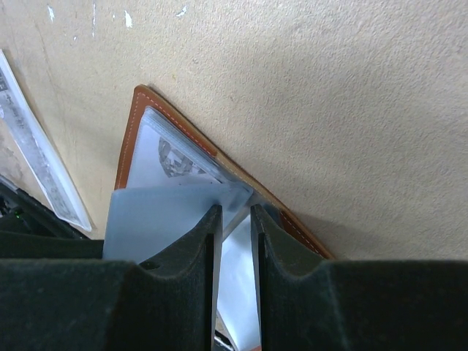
Operator: Reading the photo as a north-up map, which of the silvery card near (164,157) or the bluish leaf near (164,216) would you reach first when walking in from its northern edge?
Robot: the silvery card
Operator: Suppose the image is a map with north at the bottom. Is the silvery card near (164,157) north of the bluish leaf near (164,216)?
Robot: no
Operator: In an image editor, if I drag the gripper horizontally until it overlaps the silvery card near (164,157), which direction, left or right, do I drag?
Robot: left
